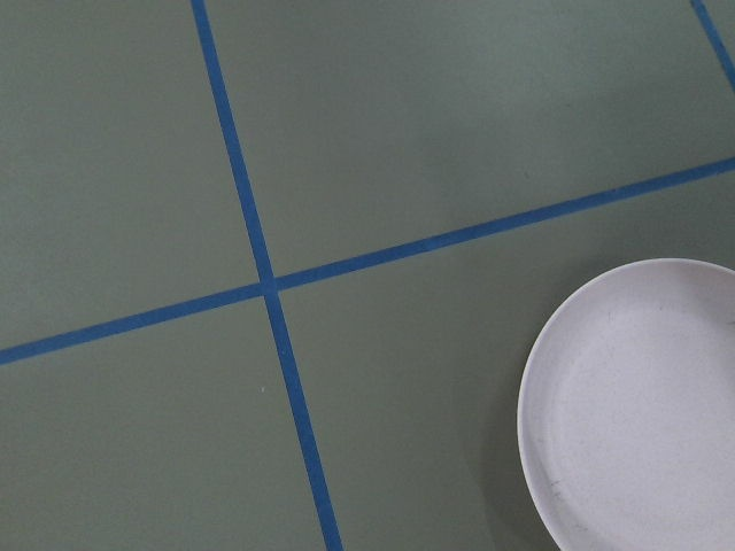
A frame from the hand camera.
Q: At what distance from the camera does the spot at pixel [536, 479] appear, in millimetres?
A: Depth: 333 millimetres.
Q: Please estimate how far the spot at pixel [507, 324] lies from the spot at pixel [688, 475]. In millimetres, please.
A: About 151 millimetres, straight-line.
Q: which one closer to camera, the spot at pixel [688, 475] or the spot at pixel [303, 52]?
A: Going with the spot at pixel [688, 475].
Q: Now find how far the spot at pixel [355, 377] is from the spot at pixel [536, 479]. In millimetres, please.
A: The distance is about 131 millimetres.
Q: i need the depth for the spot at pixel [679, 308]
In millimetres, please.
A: Looks like 370 millimetres.
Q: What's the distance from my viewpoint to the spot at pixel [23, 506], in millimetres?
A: Its depth is about 331 millimetres.
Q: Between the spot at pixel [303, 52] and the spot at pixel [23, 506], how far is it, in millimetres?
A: 367 millimetres or so.
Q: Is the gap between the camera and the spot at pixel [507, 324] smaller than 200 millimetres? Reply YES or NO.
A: NO.
